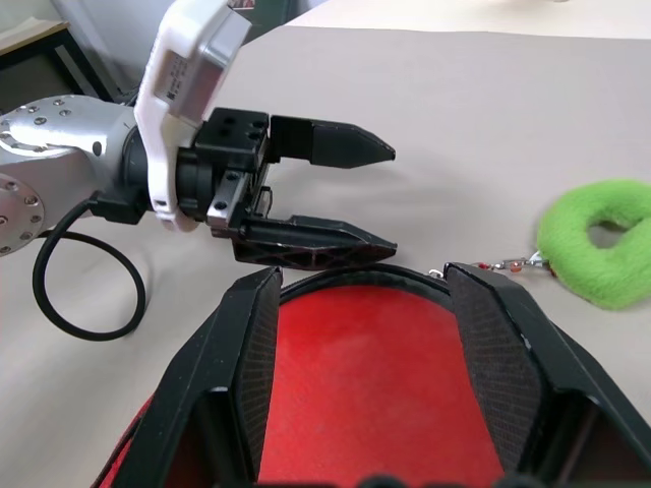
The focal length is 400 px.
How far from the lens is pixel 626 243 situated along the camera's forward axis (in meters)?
0.183

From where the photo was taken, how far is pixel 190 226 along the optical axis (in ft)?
0.722

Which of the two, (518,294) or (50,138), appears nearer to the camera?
(518,294)

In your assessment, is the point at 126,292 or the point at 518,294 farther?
the point at 126,292

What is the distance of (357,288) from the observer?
0.727 feet

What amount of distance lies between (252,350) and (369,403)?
0.128 metres

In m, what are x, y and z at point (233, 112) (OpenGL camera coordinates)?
(-0.046, 0.070, -0.212)

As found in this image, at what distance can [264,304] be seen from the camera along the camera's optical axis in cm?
8.3

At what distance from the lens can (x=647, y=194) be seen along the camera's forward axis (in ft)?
0.645

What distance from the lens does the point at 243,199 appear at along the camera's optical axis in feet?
0.616

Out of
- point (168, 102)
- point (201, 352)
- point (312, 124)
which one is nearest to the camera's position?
point (201, 352)

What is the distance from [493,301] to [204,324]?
0.054 metres

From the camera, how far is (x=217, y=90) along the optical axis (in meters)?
0.161

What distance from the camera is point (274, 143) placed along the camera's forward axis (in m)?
0.244

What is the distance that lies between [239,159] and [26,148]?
0.352 feet

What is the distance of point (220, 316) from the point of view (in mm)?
74

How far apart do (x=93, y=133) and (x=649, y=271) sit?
268 mm

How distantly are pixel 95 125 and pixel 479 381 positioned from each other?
210 mm

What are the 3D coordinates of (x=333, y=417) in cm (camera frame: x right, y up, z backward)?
(0.6, -7.9, -18.1)

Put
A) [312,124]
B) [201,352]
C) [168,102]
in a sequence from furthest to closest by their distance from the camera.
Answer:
[312,124] → [168,102] → [201,352]

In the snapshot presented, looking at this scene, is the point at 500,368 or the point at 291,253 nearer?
the point at 500,368

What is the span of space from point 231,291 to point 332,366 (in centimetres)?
12.9

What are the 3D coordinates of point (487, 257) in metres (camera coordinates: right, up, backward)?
(0.097, -0.008, -0.231)
